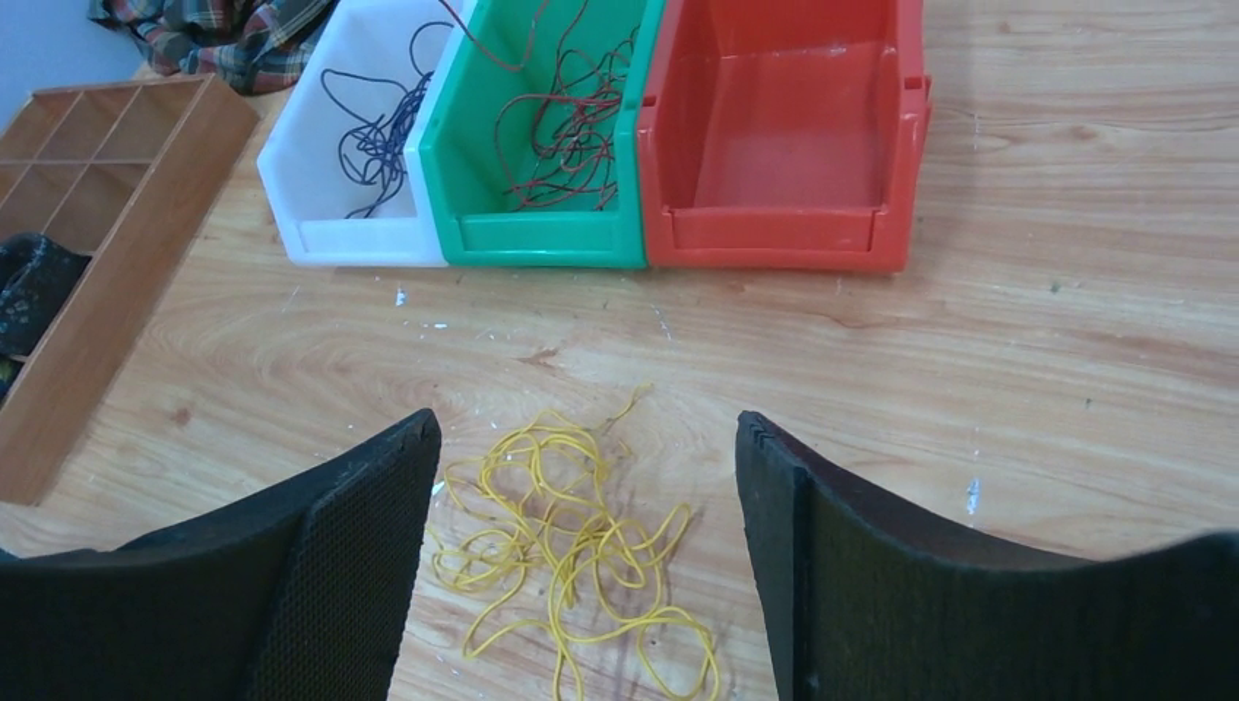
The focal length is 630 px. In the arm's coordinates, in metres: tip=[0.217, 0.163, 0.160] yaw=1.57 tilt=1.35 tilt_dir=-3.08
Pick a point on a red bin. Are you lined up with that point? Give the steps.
Red bin: at (785, 108)
Spot straight below the gripper: (705, 542)
Gap right in the picture ≈ 0.066 m
Gap up in the picture ≈ 0.240 m
Picture right, in the arm's axes = (cos(yaw), sin(yaw)) = (cos(1.57), sin(1.57)) = (0.001, 1.000)
Picture up, in the arm's axes = (-sin(yaw), cos(yaw)) = (-1.000, 0.001)
Move = gap right × picture right + gap up × picture up = 0.066 × (0.001, 1.000) + 0.240 × (-1.000, 0.001) = (-0.240, 0.066) m
New position = tip + move = (0.217, 0.163) + (-0.240, 0.066) = (-0.023, 0.229) m
Distance to move = √((-0.240)² + 0.066²) = 0.249 m
Lined up (within 0.02 m)? 0.249 ≥ 0.02, so no
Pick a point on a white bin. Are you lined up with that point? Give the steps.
White bin: at (316, 196)
Spot straight below the gripper: (705, 542)
Gap right in the picture ≈ -0.230 m
Gap up in the picture ≈ 0.223 m
Picture right, in the arm's axes = (cos(yaw), sin(yaw)) = (cos(1.57), sin(1.57)) = (0.001, 1.000)
Picture up, in the arm's axes = (-sin(yaw), cos(yaw)) = (-1.000, 0.001)
Move = gap right × picture right + gap up × picture up = -0.230 × (0.001, 1.000) + 0.223 × (-1.000, 0.001) = (-0.223, -0.230) m
New position = tip + move = (0.217, 0.163) + (-0.223, -0.230) = (-0.006, -0.067) m
Distance to move = √((-0.223)² + (-0.230)²) = 0.320 m
Lined up (within 0.02 m)? 0.320 ≥ 0.02, so no
